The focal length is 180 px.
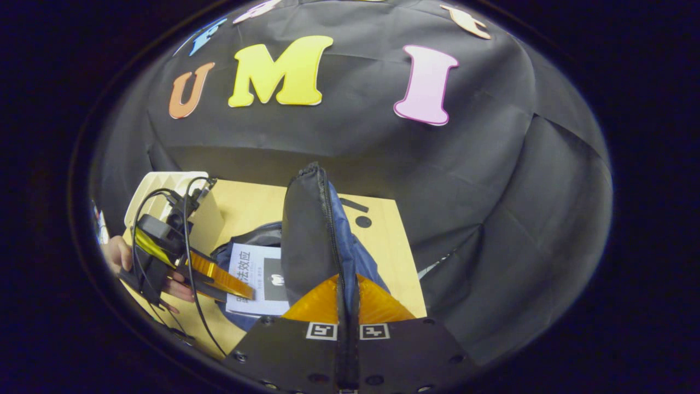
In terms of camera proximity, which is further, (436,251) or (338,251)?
(436,251)

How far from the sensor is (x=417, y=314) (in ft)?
1.161

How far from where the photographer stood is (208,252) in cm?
38.8

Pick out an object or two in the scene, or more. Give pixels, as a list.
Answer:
- white bookshelf rack (152, 183)

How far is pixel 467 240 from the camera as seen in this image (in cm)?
72.3

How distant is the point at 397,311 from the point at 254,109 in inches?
26.85

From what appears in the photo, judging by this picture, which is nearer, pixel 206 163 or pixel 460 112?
pixel 460 112

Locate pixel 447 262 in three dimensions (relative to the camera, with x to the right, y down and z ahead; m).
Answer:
(0.554, 0.302, 0.843)

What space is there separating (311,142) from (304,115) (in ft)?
0.351

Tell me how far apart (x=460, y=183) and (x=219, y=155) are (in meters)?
0.976

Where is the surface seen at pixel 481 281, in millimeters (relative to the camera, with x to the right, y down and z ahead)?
(609, 343, 583)

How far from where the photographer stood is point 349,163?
23.14 inches

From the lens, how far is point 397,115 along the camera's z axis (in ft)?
1.437

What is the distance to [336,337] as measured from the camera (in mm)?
63

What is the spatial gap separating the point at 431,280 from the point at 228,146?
1.301 metres

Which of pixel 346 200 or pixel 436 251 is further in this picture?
pixel 436 251

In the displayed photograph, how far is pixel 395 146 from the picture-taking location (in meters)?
0.523

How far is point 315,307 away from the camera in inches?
3.70
